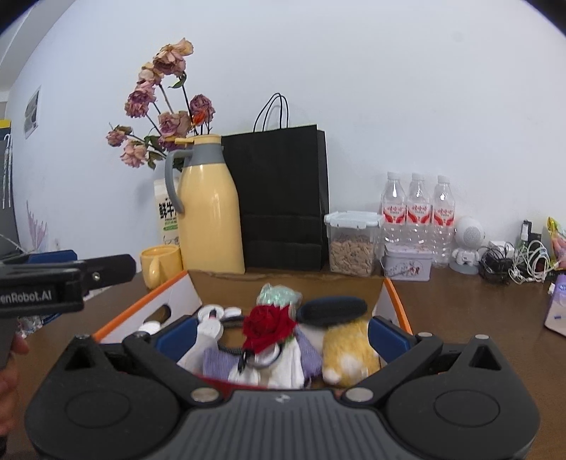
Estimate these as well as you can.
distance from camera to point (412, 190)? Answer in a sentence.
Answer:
The depth of point (412, 190) is 56.1 centimeters.
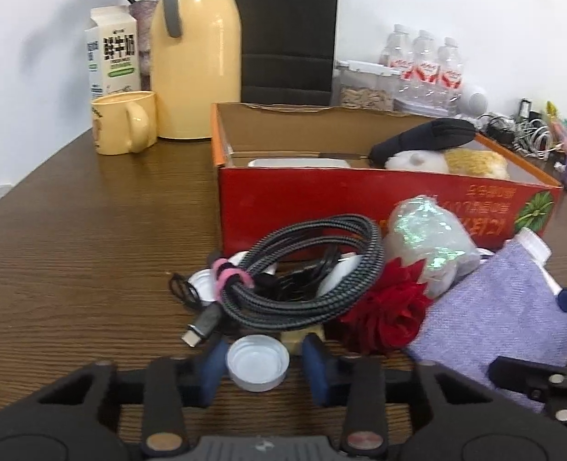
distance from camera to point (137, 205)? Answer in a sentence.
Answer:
The depth of point (137, 205) is 30.5 centimeters.
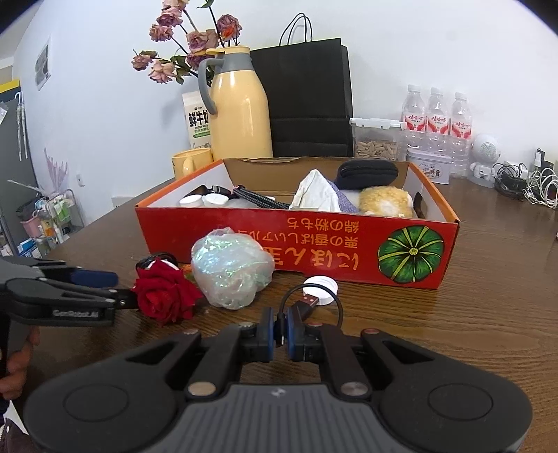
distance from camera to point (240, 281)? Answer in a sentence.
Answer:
The depth of point (240, 281) is 19.7 centimeters.
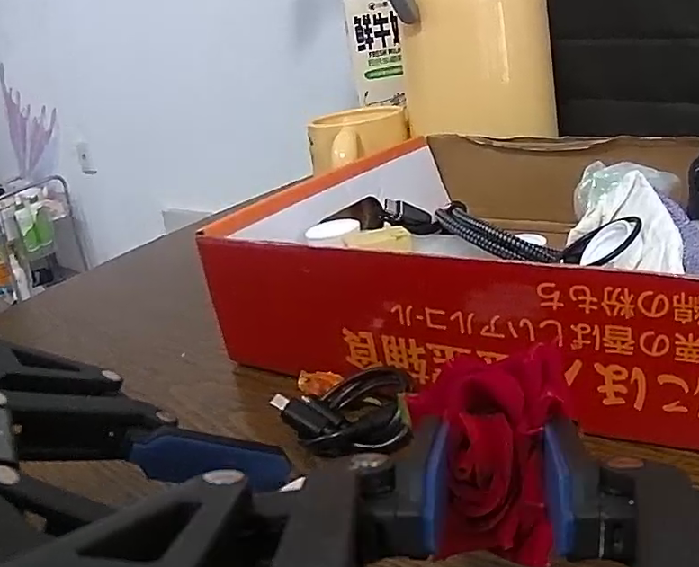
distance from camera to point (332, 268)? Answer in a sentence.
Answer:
The depth of point (332, 268) is 27.3 centimeters.
